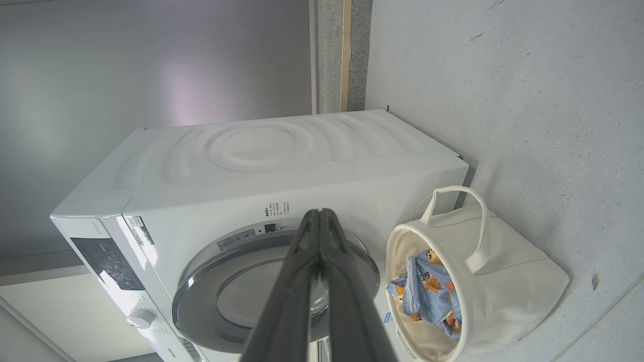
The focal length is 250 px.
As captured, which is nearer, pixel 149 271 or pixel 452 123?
pixel 149 271

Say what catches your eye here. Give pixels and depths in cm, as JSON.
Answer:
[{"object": "machine", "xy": [281, 165], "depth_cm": 51.6}]

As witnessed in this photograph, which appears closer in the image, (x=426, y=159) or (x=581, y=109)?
(x=581, y=109)

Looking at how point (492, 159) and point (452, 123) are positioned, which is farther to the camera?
point (452, 123)

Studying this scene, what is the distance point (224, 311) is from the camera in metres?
0.61

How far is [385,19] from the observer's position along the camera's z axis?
0.83 m

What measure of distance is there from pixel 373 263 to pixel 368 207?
0.12 meters

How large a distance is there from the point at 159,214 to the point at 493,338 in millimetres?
591

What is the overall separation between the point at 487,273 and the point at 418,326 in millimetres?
269

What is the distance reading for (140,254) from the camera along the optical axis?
45.3 cm

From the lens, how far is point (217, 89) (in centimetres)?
115.2

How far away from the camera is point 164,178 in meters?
0.47

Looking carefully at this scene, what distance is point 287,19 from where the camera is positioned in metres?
1.10

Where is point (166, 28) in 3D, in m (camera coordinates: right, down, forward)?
(-0.632, -0.632, 1.004)

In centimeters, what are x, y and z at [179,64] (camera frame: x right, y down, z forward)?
(-61.1, -51.0, 107.2)

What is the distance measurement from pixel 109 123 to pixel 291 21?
0.94 metres

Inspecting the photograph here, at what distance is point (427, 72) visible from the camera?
0.66m

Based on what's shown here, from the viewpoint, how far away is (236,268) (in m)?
0.47
